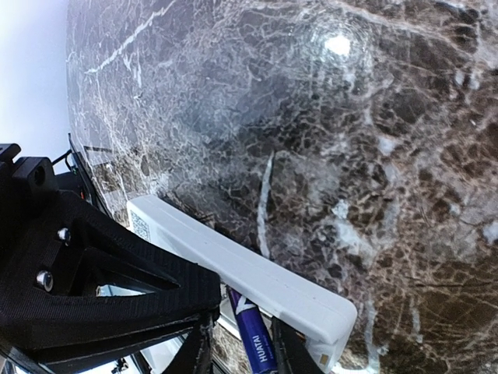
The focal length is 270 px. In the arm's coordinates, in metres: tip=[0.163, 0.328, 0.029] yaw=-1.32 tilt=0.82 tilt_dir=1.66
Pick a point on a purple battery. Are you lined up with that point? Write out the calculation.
Purple battery: pixel (254, 335)
Where the gripper would land if lowered vertically: (242, 323)
Offset right in the picture ≈ 0.010 m
Offset up in the picture ≈ 0.004 m
Picture right, in the arm's axes = (cos(yaw), sin(yaw)) = (cos(-1.32), sin(-1.32)) = (0.248, -0.969)
Picture up, in the arm's axes = (-sin(yaw), cos(yaw)) = (0.969, 0.248)
Move = offset right · picture right + offset up · picture up = 0.010 · (0.248, -0.969) + 0.004 · (0.969, 0.248) = (0.006, -0.009) m
Goal = tip + move = (0.163, 0.328) + (0.006, -0.009) = (0.169, 0.319) m
Distance to move = √(0.006² + (-0.009)²) = 0.011 m
Lined up (within 0.02 m)? 0.011 < 0.02, so yes
